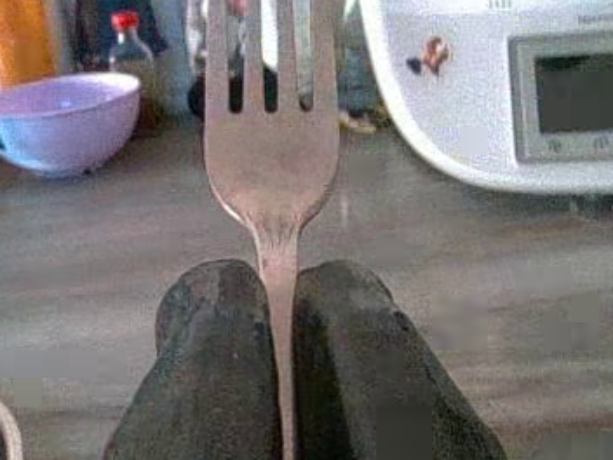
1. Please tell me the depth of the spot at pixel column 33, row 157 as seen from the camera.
Around 52.0 centimeters.
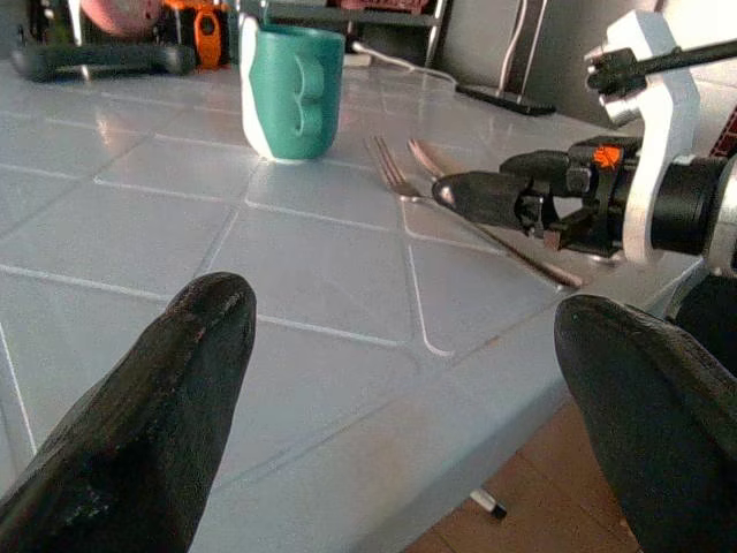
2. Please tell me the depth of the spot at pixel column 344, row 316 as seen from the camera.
Around 21.6 centimeters.
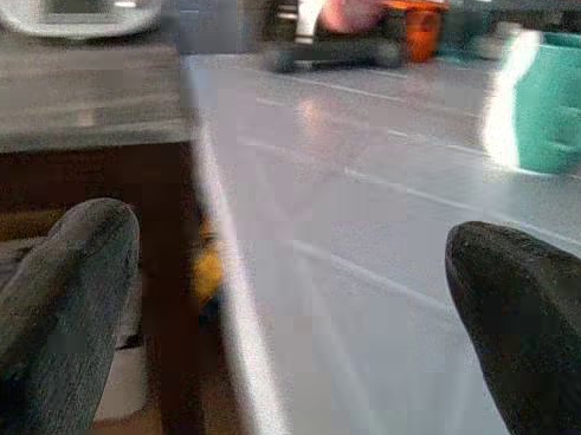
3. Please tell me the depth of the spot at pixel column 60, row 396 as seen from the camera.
Around 6.5 centimeters.
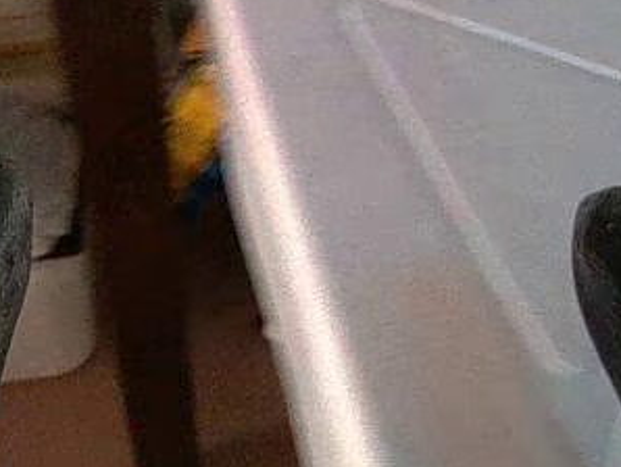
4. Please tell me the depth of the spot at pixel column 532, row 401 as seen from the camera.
Around 13.1 centimeters.
